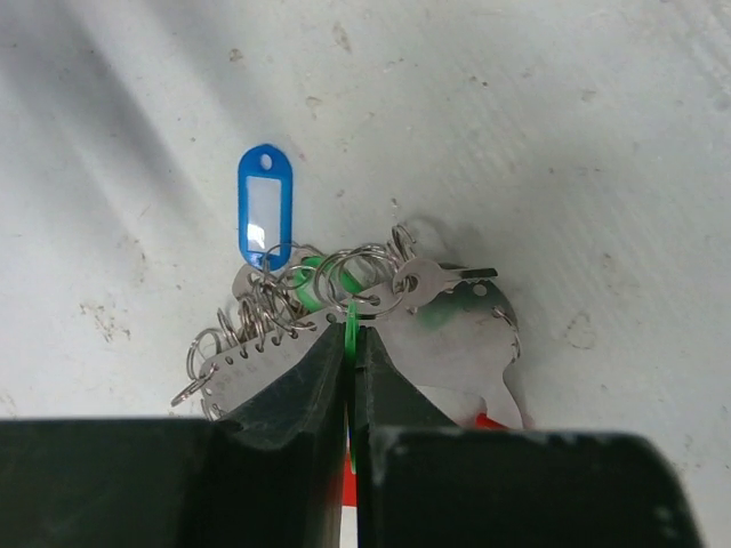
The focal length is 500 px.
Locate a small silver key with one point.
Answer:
(442, 277)

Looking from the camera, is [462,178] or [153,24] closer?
[462,178]

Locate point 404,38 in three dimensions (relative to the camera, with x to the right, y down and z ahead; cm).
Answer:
(1.2, -7.3, 15.4)

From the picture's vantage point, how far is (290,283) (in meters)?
0.196

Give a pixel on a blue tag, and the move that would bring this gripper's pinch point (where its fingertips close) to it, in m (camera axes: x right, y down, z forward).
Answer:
[266,218], offset (-0.036, -0.040, 0.046)

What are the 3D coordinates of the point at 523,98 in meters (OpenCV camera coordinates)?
(0.046, -0.051, 0.144)

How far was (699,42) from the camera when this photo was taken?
12.2 cm

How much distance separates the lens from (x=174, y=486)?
3.2cm

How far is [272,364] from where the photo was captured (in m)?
0.209

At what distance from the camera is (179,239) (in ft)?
0.722

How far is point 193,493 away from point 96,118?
0.766 feet

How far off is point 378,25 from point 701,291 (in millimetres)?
125

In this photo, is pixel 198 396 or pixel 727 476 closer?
pixel 727 476

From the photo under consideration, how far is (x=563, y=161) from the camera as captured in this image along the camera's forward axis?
143 millimetres

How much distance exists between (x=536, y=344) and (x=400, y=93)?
0.305 ft

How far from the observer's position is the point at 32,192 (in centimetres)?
25.9

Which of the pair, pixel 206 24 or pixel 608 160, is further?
pixel 206 24

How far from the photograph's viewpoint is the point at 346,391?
0.382 feet

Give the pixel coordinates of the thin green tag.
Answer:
[351,321]

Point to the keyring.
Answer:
(467, 344)

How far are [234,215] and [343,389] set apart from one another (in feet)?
0.373
